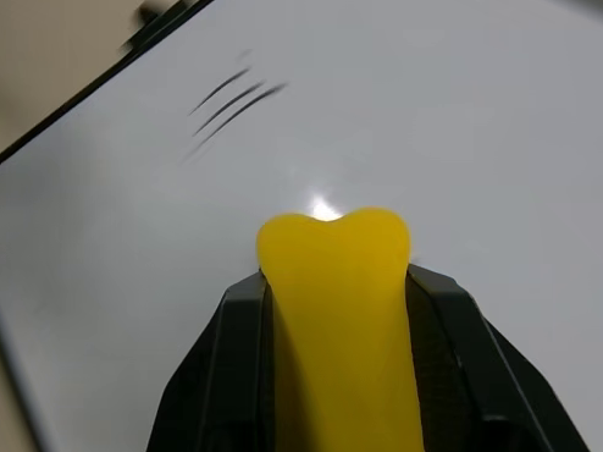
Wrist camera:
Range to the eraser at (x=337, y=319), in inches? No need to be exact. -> 4 inches.
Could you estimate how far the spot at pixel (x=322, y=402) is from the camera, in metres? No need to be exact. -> 0.08 metres.
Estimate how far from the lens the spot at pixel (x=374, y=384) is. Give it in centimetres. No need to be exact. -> 9 centimetres.
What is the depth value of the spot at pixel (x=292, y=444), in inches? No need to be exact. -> 3 inches.
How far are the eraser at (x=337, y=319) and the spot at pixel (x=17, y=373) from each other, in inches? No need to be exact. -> 4 inches.
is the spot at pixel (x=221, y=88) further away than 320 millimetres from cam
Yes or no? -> No.
